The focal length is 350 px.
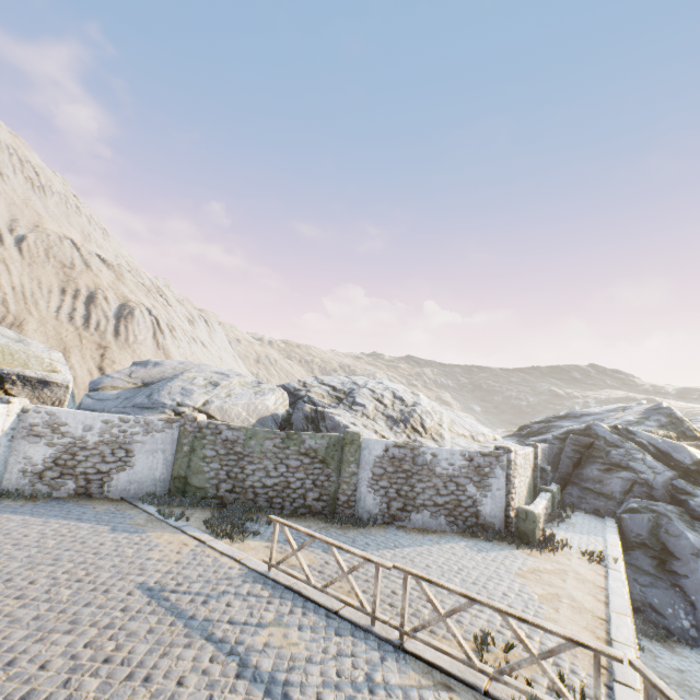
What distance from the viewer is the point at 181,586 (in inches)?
293

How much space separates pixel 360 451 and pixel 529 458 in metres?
9.45

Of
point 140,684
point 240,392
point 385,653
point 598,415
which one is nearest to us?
point 140,684

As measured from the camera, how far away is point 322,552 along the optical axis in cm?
984

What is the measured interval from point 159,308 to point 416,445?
46.3 m

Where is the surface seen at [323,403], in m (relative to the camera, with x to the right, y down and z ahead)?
(-1.60, 3.17, 20.94)

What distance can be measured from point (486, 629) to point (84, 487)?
44.0ft

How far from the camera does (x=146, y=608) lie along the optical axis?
6.58 meters

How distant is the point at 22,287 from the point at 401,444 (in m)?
41.9

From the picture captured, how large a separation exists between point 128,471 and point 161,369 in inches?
319

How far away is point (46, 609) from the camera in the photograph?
20.6 ft

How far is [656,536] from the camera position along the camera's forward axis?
49.7 feet

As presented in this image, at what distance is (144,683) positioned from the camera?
4930 mm

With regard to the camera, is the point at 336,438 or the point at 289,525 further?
the point at 336,438

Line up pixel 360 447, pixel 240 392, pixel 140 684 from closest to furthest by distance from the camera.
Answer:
pixel 140 684 < pixel 360 447 < pixel 240 392

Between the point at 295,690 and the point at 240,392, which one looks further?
the point at 240,392

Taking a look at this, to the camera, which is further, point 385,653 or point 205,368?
point 205,368

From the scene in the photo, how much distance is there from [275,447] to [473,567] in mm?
7609

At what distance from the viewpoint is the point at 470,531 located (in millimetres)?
12828

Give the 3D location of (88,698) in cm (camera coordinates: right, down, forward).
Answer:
(-344, 458, 460)

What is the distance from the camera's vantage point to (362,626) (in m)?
6.63

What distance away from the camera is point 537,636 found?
22.9 ft

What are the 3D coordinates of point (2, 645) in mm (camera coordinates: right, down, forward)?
(-5294, 4511, 5336)
